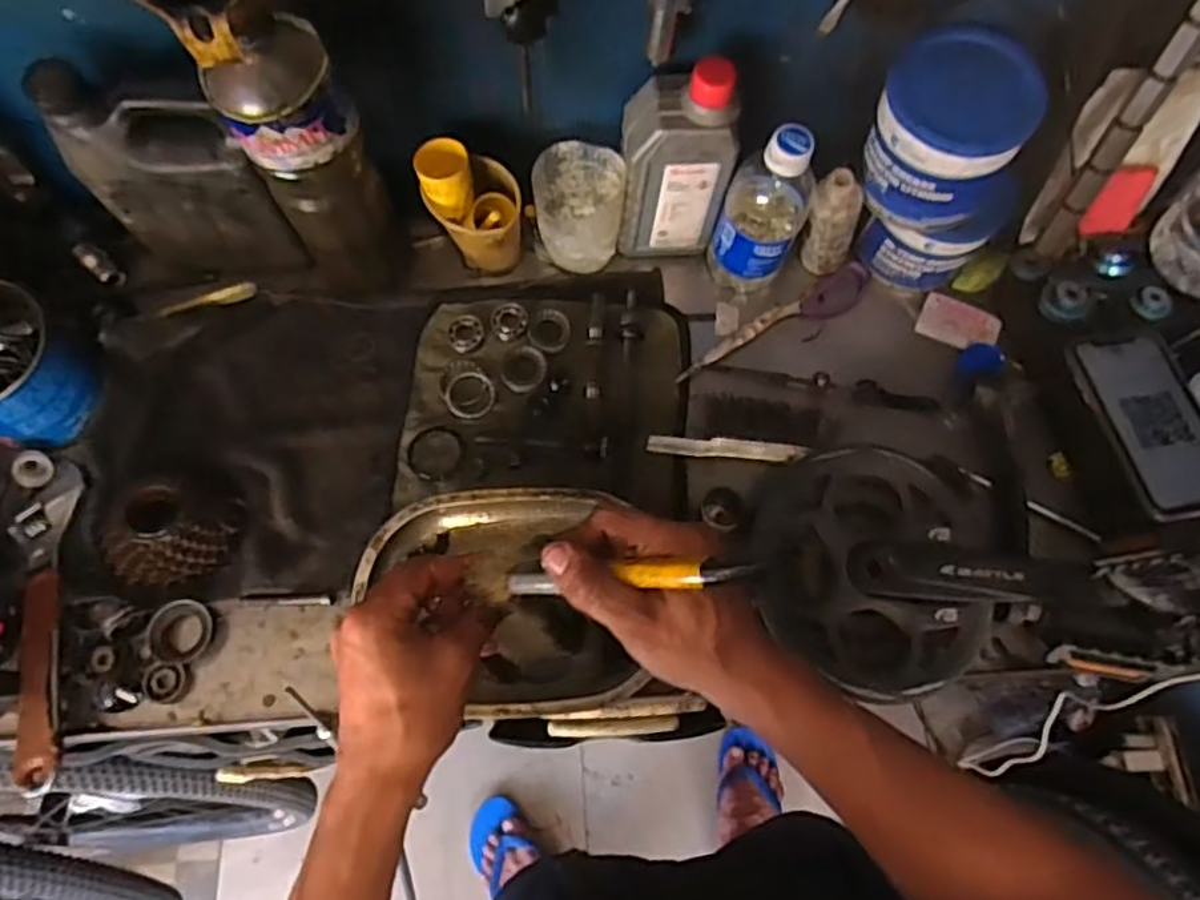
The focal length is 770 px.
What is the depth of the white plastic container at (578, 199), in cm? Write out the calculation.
Edge pixels: (578, 140), (578, 273)
Real size across the line of sight ≈ 10.9 cm
Size in the image = 273 - 140 = 133 px
Distance from the camera = focal length * real size / size in the image = 770 * 10.9 / 133 = 63.1 cm
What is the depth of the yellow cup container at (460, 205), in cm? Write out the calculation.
Edge pixels: (429, 139), (518, 264)
Real size across the line of sight ≈ 12.2 cm
Size in the image = sqrt((518 - 429)^2 + (264 - 139)^2) = 153 px
Distance from the camera = focal length * real size / size in the image = 770 * 12.2 / 153 = 61.4 cm
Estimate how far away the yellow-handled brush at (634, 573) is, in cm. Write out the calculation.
Edge pixels: (467, 565), (755, 571)
Real size across the line of sight ≈ 15.4 cm
Size in the image = sqrt((755 - 467)^2 + (571 - 565)^2) = 288 px
Distance from the camera = focal length * real size / size in the image = 770 * 15.4 / 288 = 41.2 cm
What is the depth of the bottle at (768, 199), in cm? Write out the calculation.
Edge pixels: (805, 126), (724, 288)
Real size across the line of sight ≈ 14.2 cm
Size in the image = sqrt((805 - 724)^2 + (288 - 126)^2) = 181 px
Distance from the camera = focal length * real size / size in the image = 770 * 14.2 / 181 = 60.4 cm
